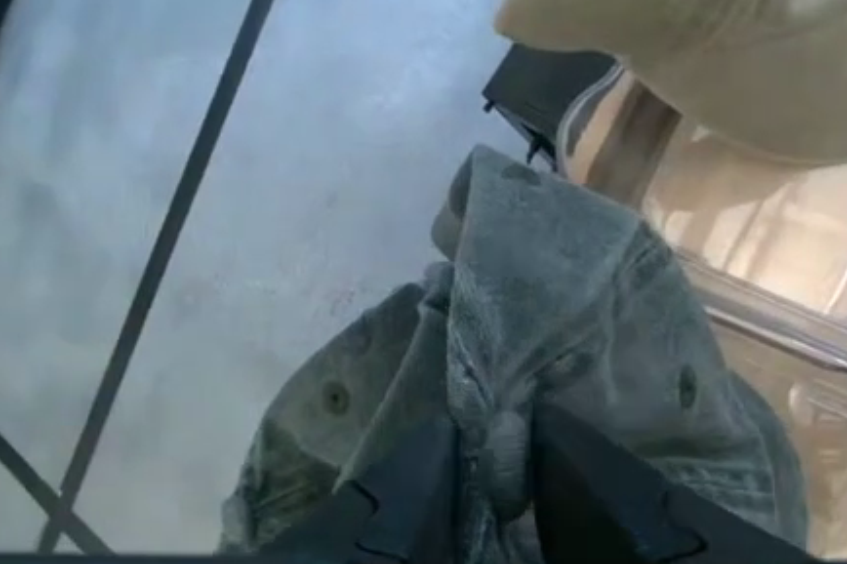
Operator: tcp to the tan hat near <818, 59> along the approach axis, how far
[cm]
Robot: Looks like 15.4 centimeters.
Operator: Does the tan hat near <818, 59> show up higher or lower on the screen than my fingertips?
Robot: In the photo, the tan hat near <818, 59> appears higher than the fingertips.
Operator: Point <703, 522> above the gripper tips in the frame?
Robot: No.
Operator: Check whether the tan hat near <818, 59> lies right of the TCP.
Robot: yes
